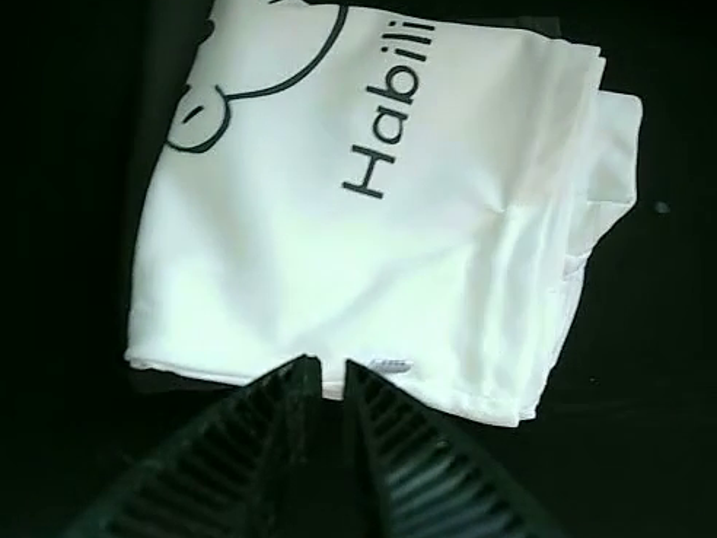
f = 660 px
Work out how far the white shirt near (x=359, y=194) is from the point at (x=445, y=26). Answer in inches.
Approximately 2.9 in.

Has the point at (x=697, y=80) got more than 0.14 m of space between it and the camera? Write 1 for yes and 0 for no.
1

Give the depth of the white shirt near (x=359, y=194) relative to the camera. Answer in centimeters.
Approximately 23.8 cm.

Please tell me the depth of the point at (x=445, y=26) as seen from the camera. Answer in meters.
Approximately 0.252 m.

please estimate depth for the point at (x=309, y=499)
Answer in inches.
Approximately 10.9 in.

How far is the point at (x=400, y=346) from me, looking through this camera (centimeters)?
Approximately 23.4 cm.

